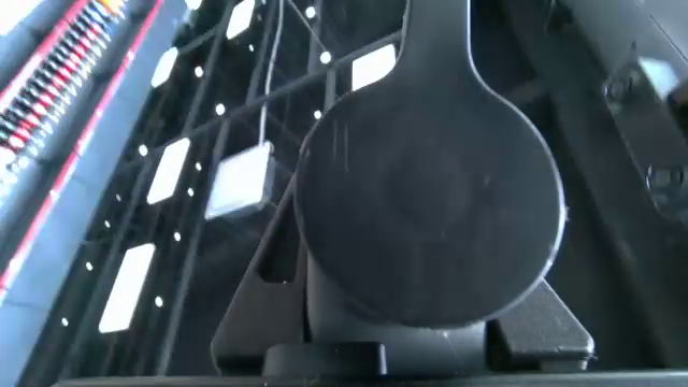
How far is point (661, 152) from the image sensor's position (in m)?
0.213

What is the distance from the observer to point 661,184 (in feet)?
0.690

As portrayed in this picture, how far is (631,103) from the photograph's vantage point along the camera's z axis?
0.235 meters
